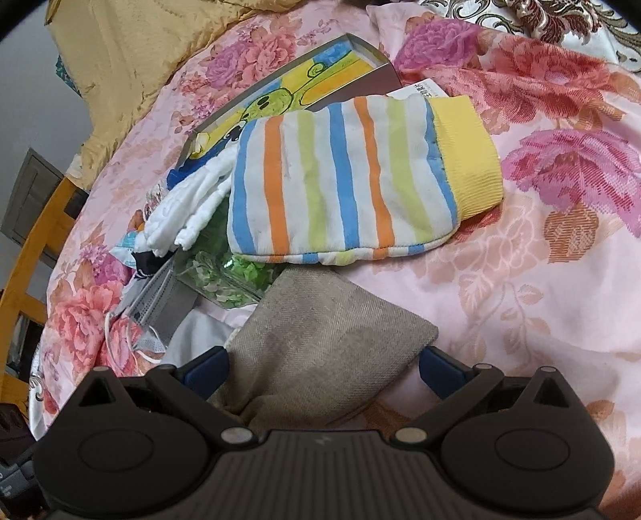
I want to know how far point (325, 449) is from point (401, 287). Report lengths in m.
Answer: Somewhere around 0.133 meters.
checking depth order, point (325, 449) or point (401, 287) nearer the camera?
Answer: Point (325, 449), by the look of it.
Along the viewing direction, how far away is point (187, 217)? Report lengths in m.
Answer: The depth is 0.201 meters.
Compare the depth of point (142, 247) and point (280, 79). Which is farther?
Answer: My answer is point (280, 79).
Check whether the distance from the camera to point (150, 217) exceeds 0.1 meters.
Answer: Yes.
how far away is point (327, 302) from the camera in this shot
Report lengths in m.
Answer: Its depth is about 0.170 meters.
